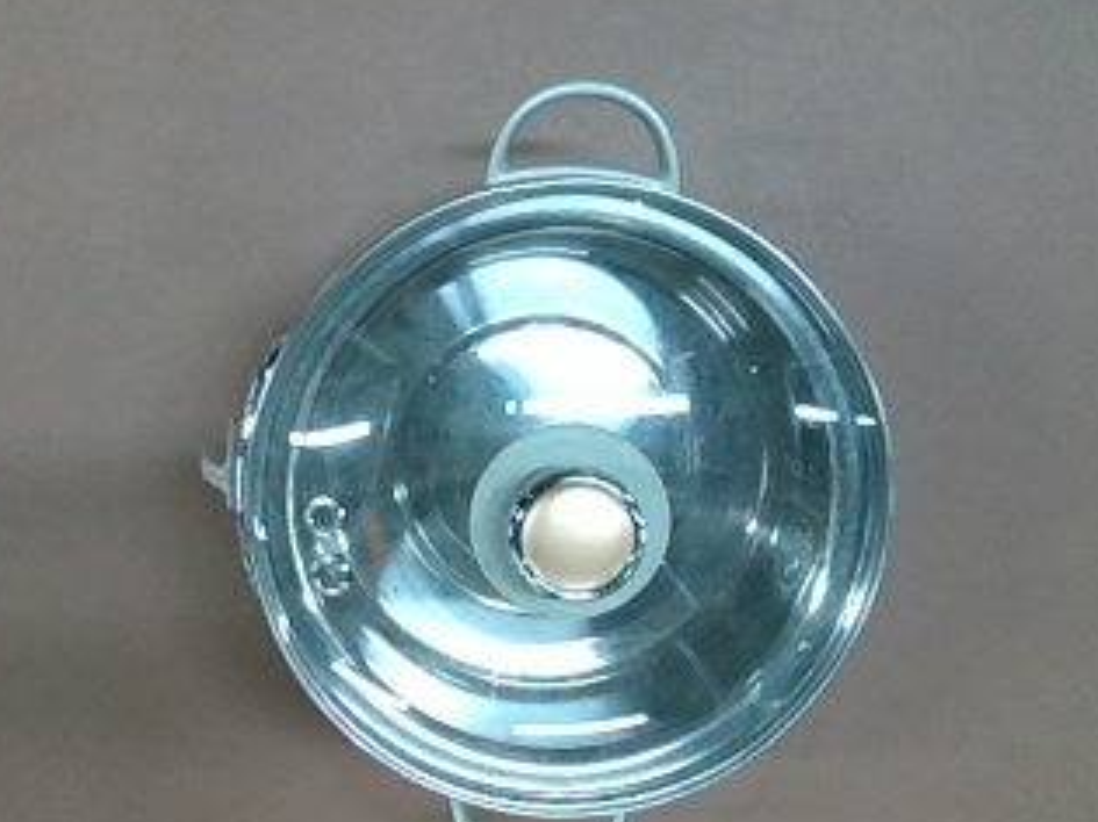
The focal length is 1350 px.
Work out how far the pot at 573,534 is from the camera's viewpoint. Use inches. It's about 17.8 inches away.
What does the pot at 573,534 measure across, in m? Maybe 0.243 metres.
